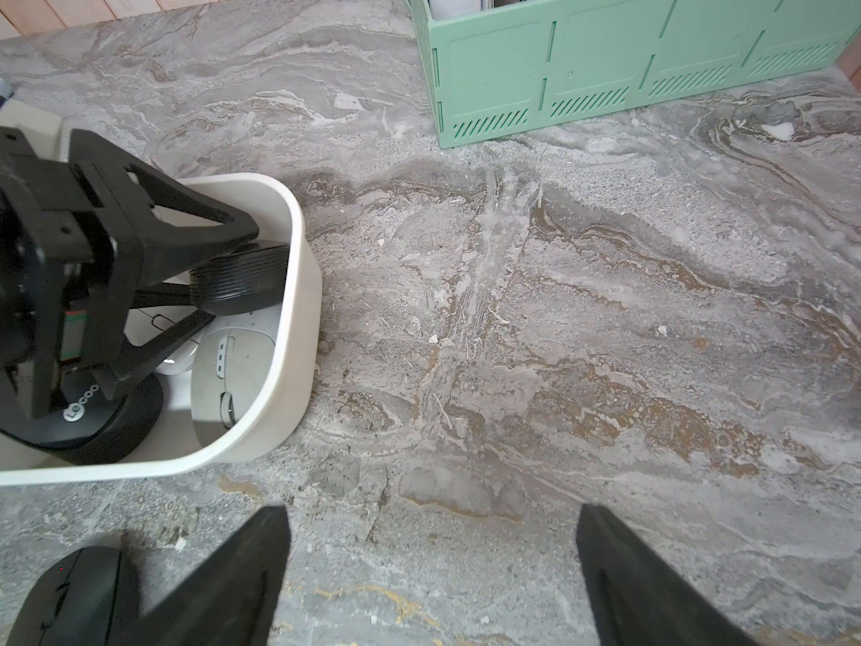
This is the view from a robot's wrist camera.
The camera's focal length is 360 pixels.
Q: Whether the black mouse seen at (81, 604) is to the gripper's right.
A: No
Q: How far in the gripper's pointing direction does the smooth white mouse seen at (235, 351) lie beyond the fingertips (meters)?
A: 0.116
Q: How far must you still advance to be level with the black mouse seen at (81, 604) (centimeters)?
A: 3.9
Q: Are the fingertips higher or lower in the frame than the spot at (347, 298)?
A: Lower
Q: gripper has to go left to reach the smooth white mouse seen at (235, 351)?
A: Yes
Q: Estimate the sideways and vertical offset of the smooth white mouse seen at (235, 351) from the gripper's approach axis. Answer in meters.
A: left by 0.117 and down by 0.022
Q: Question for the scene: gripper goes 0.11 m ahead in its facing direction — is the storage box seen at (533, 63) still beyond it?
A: Yes
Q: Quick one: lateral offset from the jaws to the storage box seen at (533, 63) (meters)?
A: right by 0.068
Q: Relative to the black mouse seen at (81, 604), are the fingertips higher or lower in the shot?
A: Higher
